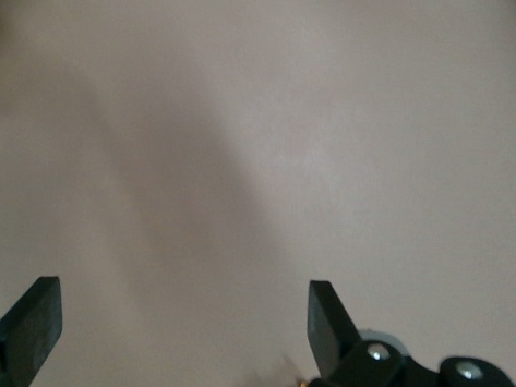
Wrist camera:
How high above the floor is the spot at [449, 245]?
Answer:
approx. 0.0 cm
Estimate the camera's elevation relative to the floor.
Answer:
approx. 45.7 cm
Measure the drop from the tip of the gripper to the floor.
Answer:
approx. 29.4 cm
